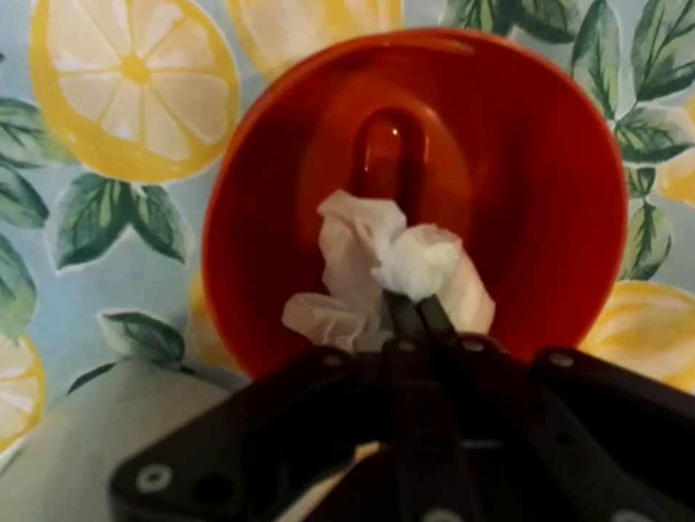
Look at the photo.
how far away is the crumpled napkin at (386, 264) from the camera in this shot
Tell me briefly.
It's about 16.4 cm away.

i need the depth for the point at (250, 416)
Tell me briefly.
The depth is 9.9 cm.

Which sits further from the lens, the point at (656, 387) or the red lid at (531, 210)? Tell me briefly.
the red lid at (531, 210)

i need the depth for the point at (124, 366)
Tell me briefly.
The point at (124, 366) sits about 22.7 cm away.

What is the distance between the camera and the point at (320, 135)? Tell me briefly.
Somewhere near 20.3 cm.

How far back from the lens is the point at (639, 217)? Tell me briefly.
23.2 cm or so.

